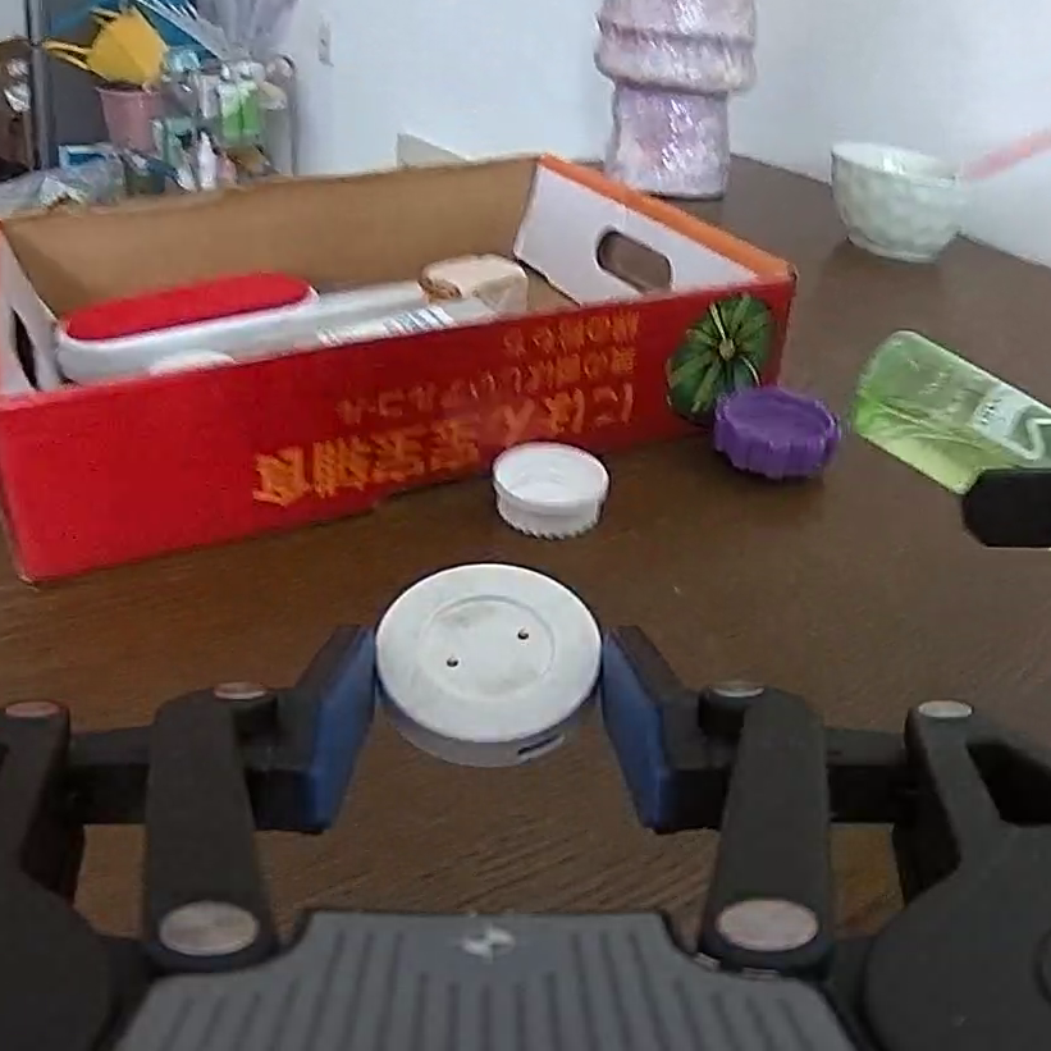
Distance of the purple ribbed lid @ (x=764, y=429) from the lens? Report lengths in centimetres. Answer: 37.8 centimetres
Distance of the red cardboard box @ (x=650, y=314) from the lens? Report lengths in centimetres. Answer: 36.7 centimetres
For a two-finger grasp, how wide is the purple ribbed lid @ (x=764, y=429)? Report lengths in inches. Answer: 2.1 inches
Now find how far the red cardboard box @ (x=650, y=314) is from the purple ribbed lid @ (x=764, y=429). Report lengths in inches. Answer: 2.6 inches
